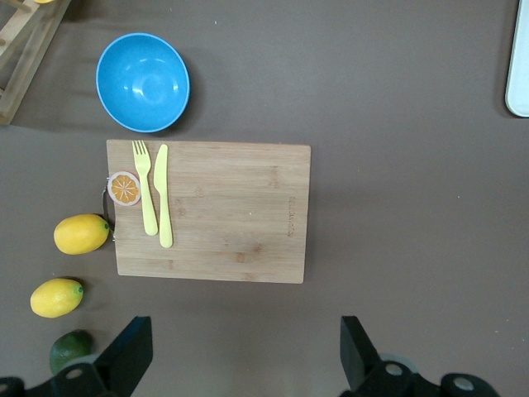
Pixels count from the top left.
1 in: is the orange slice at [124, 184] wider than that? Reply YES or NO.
YES
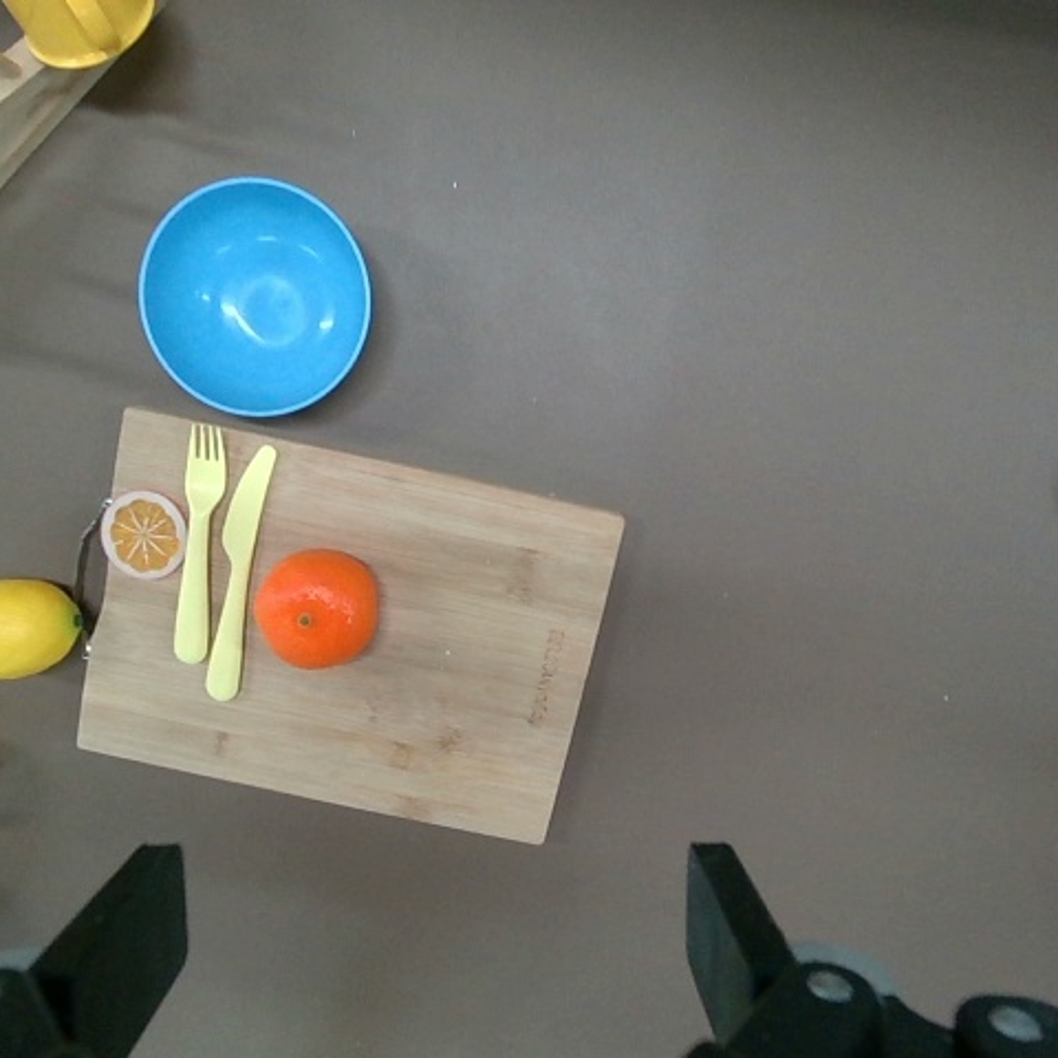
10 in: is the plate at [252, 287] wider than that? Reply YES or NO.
NO
